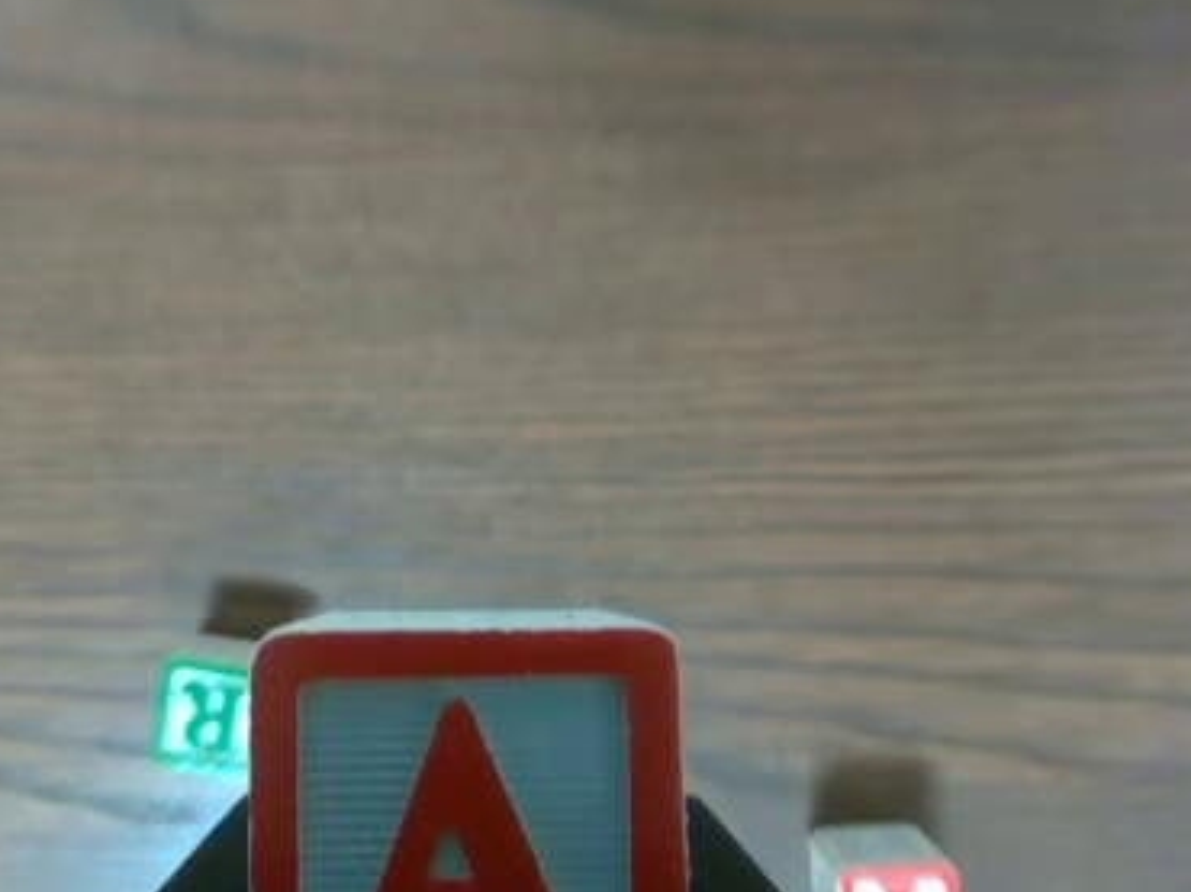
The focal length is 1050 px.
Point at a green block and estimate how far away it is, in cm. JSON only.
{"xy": [207, 687], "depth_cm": 27.6}
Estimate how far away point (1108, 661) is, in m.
0.29
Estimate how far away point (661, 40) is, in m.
0.29
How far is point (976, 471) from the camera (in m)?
0.29
